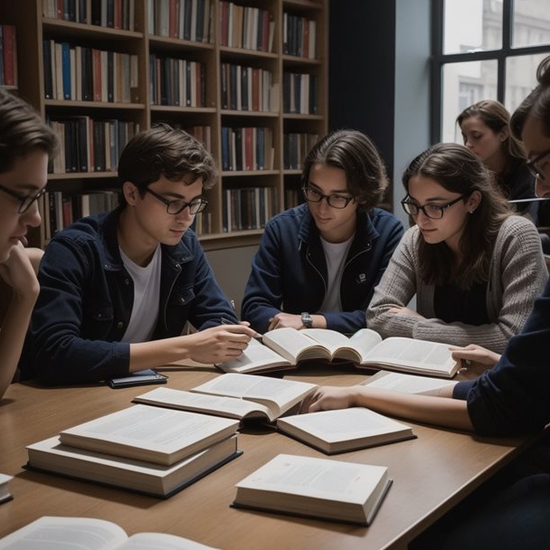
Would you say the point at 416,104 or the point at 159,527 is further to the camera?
the point at 416,104

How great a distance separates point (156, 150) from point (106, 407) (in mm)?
783

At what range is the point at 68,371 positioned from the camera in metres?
1.76

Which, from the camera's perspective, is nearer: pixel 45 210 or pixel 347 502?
pixel 347 502

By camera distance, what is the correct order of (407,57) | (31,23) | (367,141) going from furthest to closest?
(407,57) > (31,23) > (367,141)

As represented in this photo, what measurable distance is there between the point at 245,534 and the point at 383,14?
169 inches

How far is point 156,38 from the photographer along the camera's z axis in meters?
3.92

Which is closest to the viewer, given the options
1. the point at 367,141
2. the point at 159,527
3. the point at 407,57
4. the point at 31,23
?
the point at 159,527

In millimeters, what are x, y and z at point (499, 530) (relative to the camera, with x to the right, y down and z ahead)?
(365, 415, 1171)

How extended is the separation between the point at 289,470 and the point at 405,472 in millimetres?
215

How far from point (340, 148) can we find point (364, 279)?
0.47 meters

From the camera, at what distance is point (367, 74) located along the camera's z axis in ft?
15.8

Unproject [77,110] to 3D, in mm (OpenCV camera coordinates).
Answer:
(-1065, -885, 3930)

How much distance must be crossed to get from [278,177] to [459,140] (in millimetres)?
1306

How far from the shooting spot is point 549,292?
49.8 inches

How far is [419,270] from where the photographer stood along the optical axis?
7.48 ft

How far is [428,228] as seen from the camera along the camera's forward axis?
215 cm

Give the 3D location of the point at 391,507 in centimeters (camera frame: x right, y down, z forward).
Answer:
(18, 36, 113)

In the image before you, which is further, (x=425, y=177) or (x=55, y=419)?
(x=425, y=177)

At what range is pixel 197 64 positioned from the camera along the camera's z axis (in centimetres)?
423

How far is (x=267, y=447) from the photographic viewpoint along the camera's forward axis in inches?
54.3

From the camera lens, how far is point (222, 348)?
1.87 m

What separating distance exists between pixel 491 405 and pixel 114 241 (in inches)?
44.6
